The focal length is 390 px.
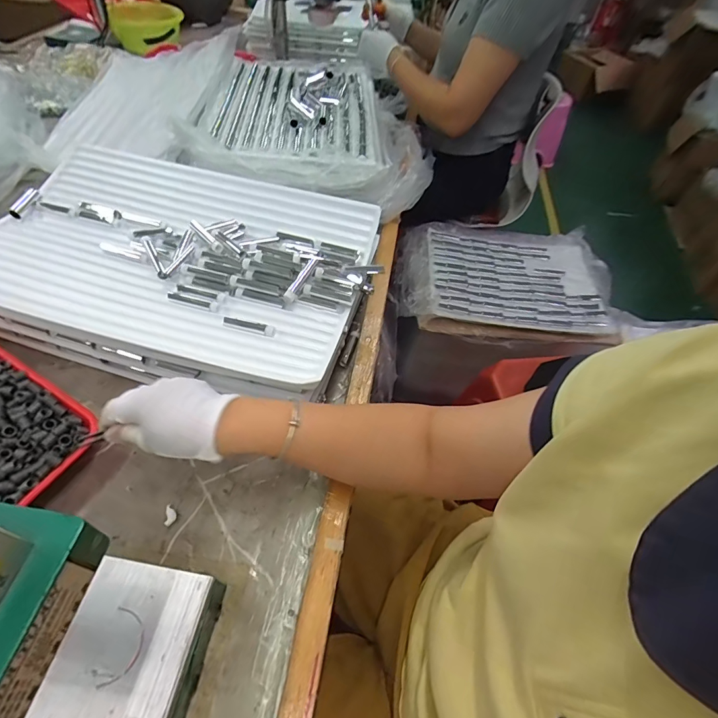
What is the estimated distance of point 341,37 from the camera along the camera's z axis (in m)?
1.230

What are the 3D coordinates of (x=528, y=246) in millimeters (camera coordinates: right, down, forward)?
(472, -315, 1103)

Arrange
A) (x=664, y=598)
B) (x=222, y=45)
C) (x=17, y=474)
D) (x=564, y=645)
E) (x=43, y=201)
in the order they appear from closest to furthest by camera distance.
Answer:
(x=664, y=598) < (x=564, y=645) < (x=17, y=474) < (x=43, y=201) < (x=222, y=45)

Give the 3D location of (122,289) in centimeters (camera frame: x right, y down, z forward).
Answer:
(-29.3, -8.6, 48.2)

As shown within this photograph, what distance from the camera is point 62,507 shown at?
1.365ft

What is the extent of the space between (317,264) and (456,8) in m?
0.815

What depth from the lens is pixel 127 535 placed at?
1.332 ft

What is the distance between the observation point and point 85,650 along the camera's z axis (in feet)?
1.010

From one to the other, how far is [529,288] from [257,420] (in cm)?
84.5

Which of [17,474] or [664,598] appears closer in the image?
[664,598]

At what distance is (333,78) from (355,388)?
0.757 meters

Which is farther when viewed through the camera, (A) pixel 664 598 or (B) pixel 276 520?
(B) pixel 276 520

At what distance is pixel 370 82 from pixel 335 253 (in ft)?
2.120

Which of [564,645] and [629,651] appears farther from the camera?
[564,645]

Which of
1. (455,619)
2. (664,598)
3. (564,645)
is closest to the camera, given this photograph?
(664,598)

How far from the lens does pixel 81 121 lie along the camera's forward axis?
2.725 feet

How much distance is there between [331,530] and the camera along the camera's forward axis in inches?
16.00

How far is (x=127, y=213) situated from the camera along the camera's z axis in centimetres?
57.8

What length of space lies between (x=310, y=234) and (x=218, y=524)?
1.302ft

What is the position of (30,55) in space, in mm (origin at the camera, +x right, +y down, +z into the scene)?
(-926, -855, 1095)

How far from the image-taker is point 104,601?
1.072 ft

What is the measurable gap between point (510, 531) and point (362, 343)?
339mm

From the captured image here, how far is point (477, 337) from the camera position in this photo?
0.923 m
